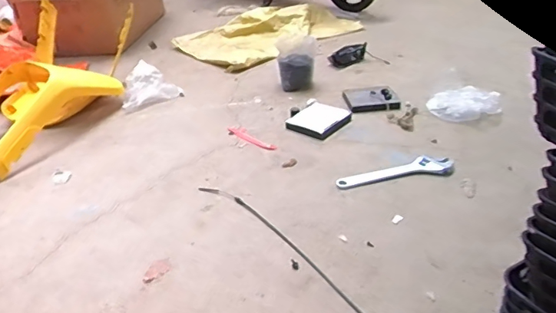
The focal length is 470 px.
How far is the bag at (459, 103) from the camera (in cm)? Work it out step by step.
Edge pixels: (428, 110), (500, 94)
Physical size ≈ 26.4 cm
Apparent size = √((500 − 428)² + (110 − 94)²) = 74 px
Distance = focal length × physical size / apparent size = 470 × 26.4 / 74 = 167.7 cm
